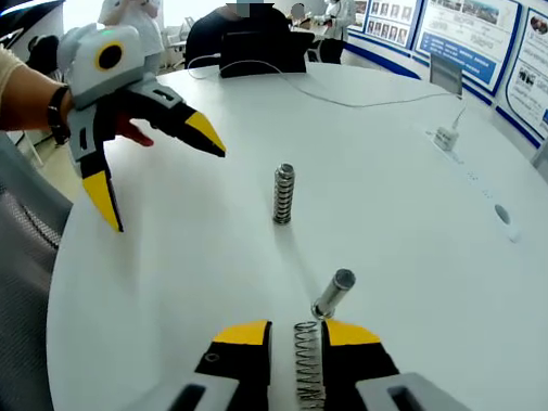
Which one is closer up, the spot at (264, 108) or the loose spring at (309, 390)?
loose spring at (309, 390)
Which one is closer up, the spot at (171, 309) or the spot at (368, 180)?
spot at (171, 309)
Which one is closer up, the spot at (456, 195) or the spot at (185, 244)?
spot at (185, 244)
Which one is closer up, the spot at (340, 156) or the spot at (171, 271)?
spot at (171, 271)
